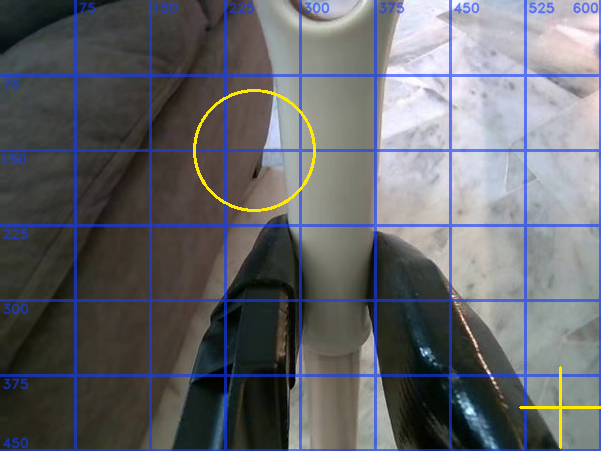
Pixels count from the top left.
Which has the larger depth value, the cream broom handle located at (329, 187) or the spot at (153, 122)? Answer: I think the spot at (153, 122).
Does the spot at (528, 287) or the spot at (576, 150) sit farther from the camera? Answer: I think the spot at (576, 150).
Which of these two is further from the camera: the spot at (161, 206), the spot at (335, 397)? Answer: The spot at (161, 206) is further away.
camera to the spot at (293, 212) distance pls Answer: Around 0.082 meters.
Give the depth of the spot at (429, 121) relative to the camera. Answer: It's 1.083 meters away.
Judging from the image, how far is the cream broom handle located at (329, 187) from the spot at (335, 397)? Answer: About 0.078 meters, straight-line.
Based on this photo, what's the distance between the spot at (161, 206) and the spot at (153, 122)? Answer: Somewhere around 0.103 meters.
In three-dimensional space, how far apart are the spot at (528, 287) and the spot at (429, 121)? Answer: It comes to 0.538 meters.
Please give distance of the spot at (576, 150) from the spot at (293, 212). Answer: That's roughly 1.158 meters.
